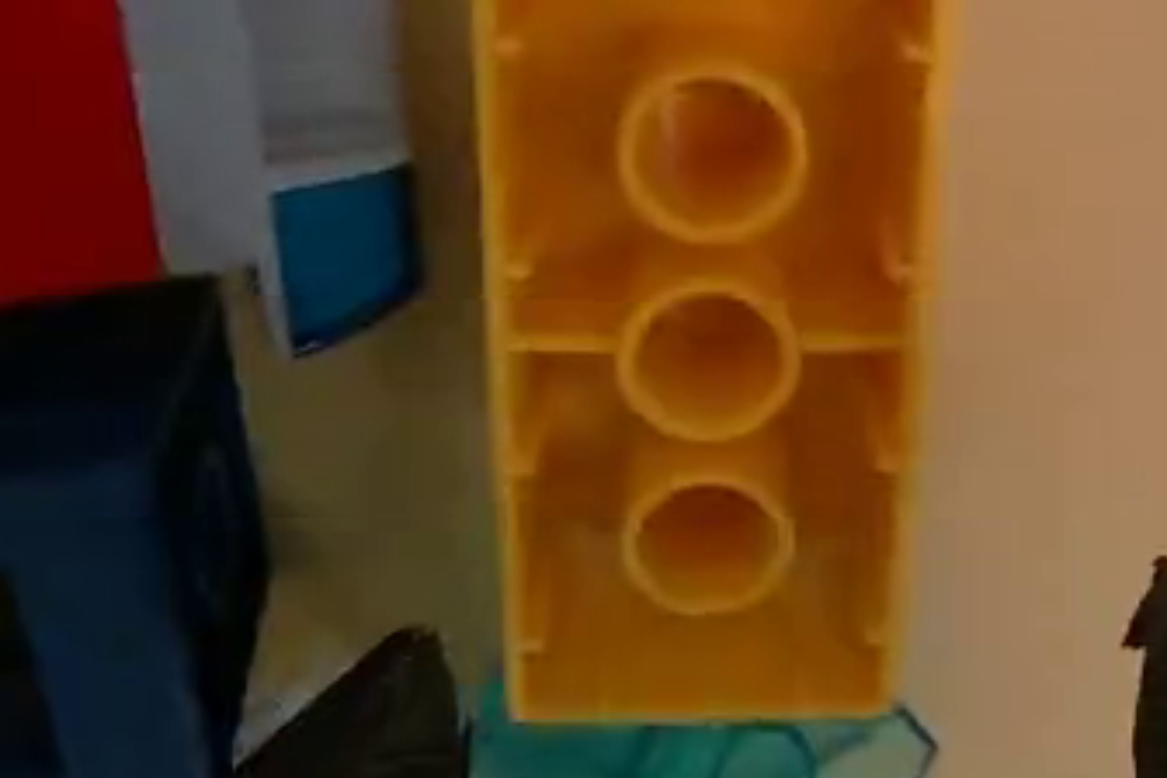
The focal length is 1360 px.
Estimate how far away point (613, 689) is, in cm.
11.2
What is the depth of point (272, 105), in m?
0.100
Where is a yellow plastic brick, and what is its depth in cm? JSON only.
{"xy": [710, 98], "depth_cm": 10.1}
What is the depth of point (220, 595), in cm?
11.1
